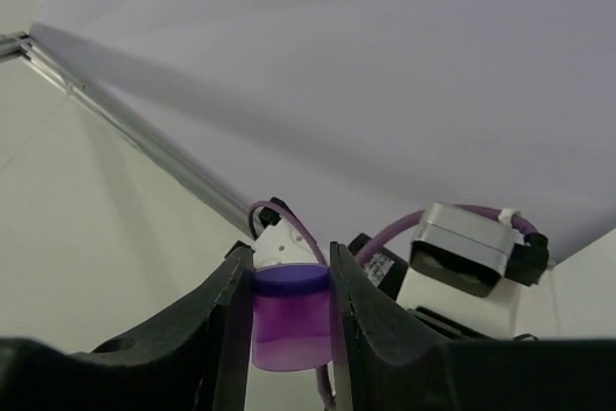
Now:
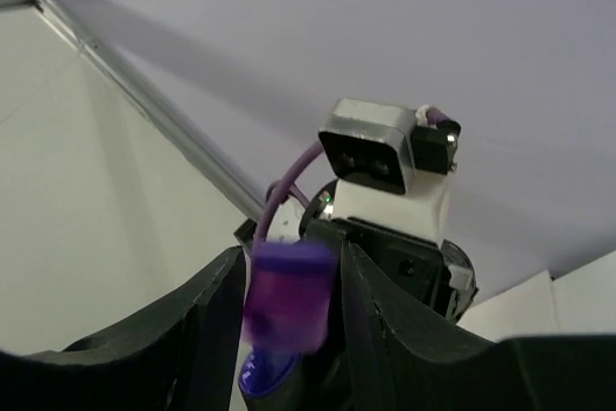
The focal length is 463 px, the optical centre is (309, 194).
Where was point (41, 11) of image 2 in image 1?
[29, 59]
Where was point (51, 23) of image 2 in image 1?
[40, 70]
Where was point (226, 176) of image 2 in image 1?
[222, 198]
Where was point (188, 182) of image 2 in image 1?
[188, 207]
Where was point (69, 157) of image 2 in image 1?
[71, 194]
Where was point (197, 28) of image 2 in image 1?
[177, 59]
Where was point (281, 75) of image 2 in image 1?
[262, 95]
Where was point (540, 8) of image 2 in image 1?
[502, 4]
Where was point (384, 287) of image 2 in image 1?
on the gripper
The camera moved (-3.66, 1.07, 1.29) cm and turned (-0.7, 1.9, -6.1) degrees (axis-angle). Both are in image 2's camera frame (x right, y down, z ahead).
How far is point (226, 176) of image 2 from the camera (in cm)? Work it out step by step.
Same point in image 1: (222, 198)
Lens distortion: small
With the camera's turn undone = (222, 198) rotated by (0.7, -1.9, 6.1) degrees = (206, 182)
Disparity in x = 206 - 226 = -20 px
Pixels from centre = 206 - 309 = -103 px
Depth = (focal length * move right - pixels from centre * move ahead) / disparity = (463 * (-3.66) - (-103) * 1.29) / (-20) = (-1694.58 - (-132.87)) / (-20) = -1561.71 / (-20) = 78.1 cm
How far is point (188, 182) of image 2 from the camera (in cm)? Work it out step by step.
Same point in image 1: (188, 207)
Lens distortion: small
With the camera's turn undone = (188, 207) rotated by (0.7, -1.9, 6.1) degrees = (171, 188)
Disparity in x = 171 - 188 = -17 px
Pixels from centre = 171 - 309 = -138 px
Depth = (focal length * move right - pixels from centre * move ahead) / disparity = (463 * (-3.66) - (-138) * 1.29) / (-17) = (-1694.58 - (-178.02)) / (-17) = -1516.56 / (-17) = 89.2 cm
